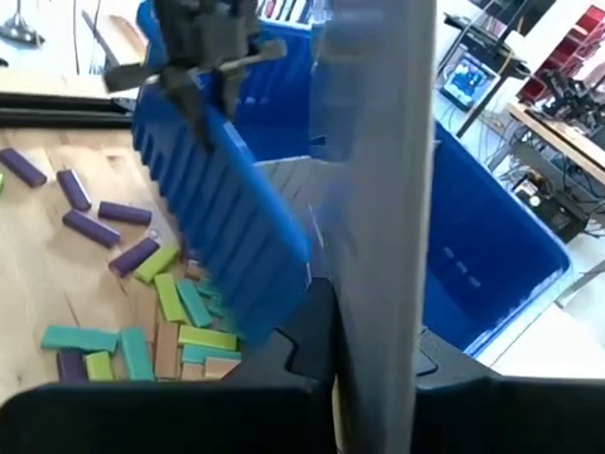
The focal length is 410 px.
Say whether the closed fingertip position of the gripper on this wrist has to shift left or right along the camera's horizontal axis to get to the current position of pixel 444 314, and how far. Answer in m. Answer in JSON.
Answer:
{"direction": "right", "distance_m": 0.185}

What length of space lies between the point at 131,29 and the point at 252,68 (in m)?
0.73

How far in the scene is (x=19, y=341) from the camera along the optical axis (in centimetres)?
43.6

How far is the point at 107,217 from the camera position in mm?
603

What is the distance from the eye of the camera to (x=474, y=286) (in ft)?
1.80

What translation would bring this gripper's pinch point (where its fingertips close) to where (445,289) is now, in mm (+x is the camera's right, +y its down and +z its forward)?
(194, 71, 472)

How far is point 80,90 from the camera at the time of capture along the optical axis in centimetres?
78.5

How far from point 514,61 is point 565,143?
802 millimetres

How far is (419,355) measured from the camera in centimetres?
6.3

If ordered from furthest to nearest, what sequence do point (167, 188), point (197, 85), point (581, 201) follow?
point (581, 201)
point (167, 188)
point (197, 85)

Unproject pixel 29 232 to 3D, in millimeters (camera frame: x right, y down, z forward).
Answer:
(-362, 8, 534)

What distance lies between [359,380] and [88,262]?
21.68 inches

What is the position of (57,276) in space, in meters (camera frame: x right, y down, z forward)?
(-0.308, 0.063, 0.506)

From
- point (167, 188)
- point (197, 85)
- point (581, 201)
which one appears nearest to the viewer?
point (197, 85)

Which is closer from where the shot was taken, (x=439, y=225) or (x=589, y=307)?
(x=439, y=225)

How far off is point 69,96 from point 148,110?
1.137ft

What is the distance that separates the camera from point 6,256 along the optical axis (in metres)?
0.50

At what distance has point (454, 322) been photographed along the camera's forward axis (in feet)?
1.81

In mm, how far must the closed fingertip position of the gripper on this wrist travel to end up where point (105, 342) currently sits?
444

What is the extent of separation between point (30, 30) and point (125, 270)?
2369mm

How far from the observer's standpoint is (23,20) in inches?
88.24

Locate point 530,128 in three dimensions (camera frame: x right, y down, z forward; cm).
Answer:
(152.8, -66.4, 272.1)

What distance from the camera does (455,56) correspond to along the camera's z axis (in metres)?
3.55

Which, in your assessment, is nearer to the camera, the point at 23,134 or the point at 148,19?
the point at 148,19

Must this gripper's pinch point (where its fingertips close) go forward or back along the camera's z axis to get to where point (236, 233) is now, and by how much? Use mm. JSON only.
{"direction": "forward", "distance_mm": 298}

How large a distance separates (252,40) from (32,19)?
2617 millimetres

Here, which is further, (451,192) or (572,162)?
(572,162)
